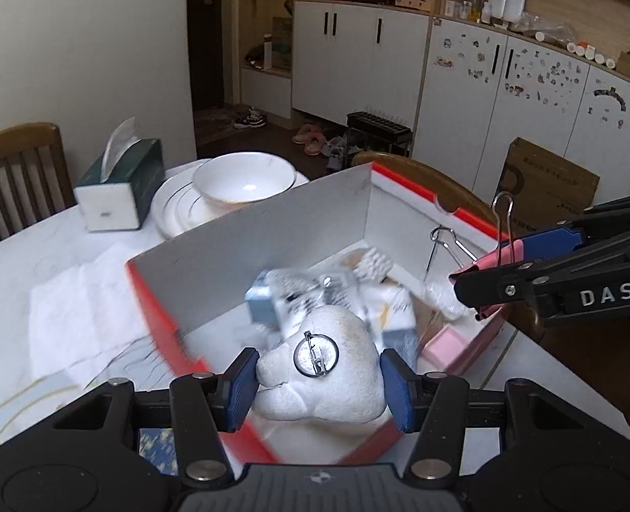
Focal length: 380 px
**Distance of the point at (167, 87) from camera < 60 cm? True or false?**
False.

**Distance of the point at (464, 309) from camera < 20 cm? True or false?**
False.

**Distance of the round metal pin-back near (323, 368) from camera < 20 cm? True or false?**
True.

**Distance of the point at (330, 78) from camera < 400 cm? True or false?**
True.

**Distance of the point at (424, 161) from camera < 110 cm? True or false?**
False.

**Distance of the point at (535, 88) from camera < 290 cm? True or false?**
True.

